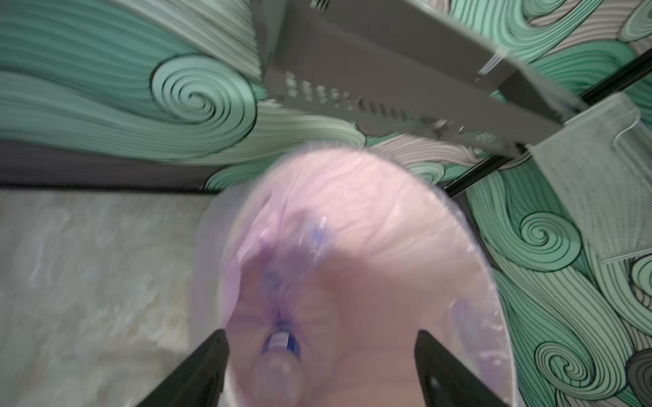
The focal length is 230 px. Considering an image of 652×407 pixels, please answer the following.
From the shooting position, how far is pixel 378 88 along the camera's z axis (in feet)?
0.584

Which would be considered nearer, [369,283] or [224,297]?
[224,297]

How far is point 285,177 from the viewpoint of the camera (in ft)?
0.689

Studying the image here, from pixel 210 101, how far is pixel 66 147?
8.66 inches

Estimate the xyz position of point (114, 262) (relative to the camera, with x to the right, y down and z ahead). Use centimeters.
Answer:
(-32.2, 7.7, 35.6)

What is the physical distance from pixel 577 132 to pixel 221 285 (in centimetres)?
70.4

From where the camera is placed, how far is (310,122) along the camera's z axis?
1.377 feet

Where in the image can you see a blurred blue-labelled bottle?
[280, 346]

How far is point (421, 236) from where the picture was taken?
0.281 m

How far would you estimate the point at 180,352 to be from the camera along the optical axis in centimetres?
34.0

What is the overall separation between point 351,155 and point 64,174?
1.518 ft

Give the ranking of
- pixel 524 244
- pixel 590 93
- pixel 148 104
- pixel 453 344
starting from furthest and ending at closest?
pixel 524 244 → pixel 590 93 → pixel 148 104 → pixel 453 344

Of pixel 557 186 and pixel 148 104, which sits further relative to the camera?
pixel 557 186

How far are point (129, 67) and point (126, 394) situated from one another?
1.277 ft

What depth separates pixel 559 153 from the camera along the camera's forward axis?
0.493 meters

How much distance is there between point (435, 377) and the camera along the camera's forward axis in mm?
79

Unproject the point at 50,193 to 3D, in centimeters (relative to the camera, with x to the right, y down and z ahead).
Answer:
(-43.0, -2.5, 36.2)

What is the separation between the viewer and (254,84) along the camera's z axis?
0.330 m
